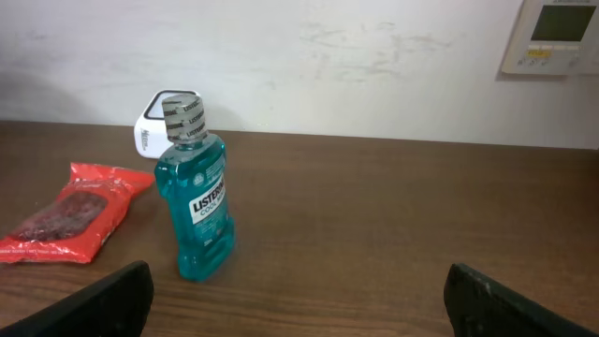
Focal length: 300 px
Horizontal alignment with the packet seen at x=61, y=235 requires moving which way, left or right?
Left, judging by the image.
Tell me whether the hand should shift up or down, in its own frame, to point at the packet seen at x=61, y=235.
Go down.
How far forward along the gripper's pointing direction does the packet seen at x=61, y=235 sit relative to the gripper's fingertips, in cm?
About 17.8 centimetres along the axis.
